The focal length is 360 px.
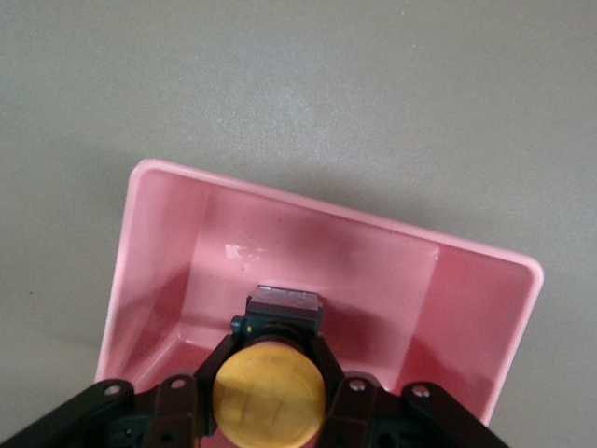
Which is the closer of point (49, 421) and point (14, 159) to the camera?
point (49, 421)

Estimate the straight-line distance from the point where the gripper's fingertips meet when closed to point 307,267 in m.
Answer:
0.050

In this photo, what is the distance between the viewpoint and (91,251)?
0.194 m

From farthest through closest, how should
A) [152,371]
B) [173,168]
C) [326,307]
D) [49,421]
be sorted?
1. [326,307]
2. [152,371]
3. [173,168]
4. [49,421]

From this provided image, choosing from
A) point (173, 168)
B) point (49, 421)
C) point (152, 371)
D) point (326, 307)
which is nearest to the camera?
point (49, 421)

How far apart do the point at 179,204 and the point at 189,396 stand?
0.080 meters

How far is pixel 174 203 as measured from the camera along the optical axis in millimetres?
151

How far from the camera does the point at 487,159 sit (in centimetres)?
18.6

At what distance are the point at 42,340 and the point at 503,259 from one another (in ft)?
0.772

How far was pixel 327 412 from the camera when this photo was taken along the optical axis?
10.4 centimetres

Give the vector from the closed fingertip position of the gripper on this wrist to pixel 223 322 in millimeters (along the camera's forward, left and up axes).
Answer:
(34, 32, 7)

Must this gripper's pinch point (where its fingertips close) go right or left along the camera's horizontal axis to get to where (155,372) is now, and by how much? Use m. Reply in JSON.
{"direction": "left", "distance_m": 0.057}

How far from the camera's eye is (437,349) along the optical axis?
0.564 ft

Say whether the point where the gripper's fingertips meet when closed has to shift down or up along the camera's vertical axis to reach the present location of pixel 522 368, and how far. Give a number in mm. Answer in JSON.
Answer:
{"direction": "down", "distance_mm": 21}

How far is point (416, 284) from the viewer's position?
0.639 ft

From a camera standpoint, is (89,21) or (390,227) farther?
(89,21)

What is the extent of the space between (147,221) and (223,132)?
7.2 centimetres

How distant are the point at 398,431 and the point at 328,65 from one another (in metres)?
0.159

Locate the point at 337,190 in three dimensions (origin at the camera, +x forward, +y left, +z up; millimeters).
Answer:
(189, -19, 18)

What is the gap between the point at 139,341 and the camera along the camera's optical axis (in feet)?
0.498

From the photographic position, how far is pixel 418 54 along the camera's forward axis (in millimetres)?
179

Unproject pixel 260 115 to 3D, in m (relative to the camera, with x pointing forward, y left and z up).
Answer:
(0.183, 0.020, 0.056)

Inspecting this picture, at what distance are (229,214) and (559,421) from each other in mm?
223

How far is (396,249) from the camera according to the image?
0.191m

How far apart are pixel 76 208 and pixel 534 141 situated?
9.54 inches

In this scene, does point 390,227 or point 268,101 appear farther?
point 268,101

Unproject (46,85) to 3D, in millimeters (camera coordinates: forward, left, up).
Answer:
(181, 129, 71)
